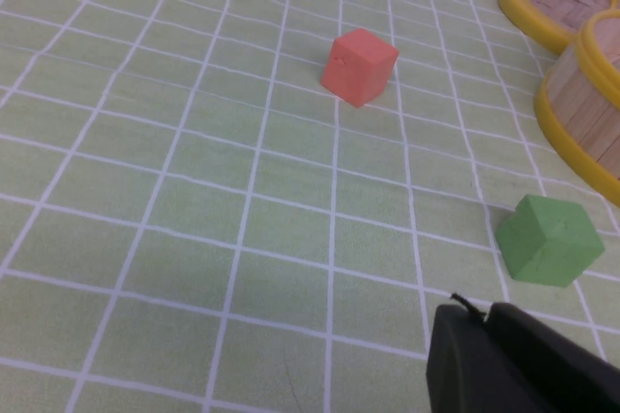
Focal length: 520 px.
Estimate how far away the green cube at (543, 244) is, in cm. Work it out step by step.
Actual size ≈ 5.7 cm
Endpoints: (511, 277), (581, 206)
Size in the image = sqrt((581 - 511)^2 + (277 - 206)^2) = 100 px
Distance = focal length * actual size / size in the image = 520 * 5.7 / 100 = 29.6 cm
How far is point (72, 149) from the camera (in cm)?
27.8
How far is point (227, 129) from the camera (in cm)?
32.3
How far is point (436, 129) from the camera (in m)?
0.385
